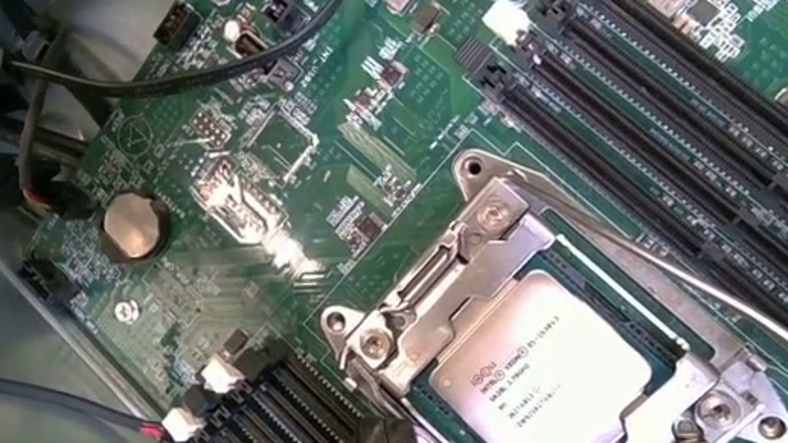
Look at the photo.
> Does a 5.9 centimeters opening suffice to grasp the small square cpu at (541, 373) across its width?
Yes.
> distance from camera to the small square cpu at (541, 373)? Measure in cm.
14.7 centimeters.
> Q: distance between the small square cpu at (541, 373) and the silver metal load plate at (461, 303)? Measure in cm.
2.6 centimeters.
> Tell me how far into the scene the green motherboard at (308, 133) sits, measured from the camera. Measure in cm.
16.7 centimeters.
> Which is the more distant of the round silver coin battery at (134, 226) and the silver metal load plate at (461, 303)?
The round silver coin battery.
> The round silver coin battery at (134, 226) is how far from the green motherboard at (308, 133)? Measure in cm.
6.0 centimeters.
